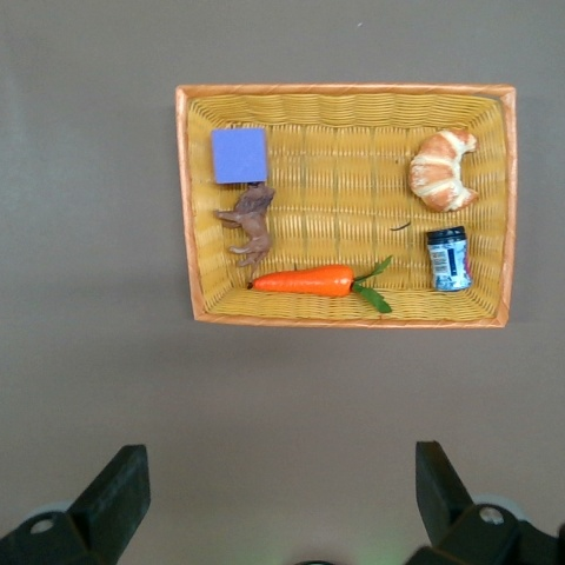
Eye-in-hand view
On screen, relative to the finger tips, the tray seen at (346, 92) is higher.
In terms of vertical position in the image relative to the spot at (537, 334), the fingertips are further down.
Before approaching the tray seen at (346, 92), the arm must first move 5.2 centimeters right and 23.4 centimeters up.
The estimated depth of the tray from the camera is 51.3 centimeters.
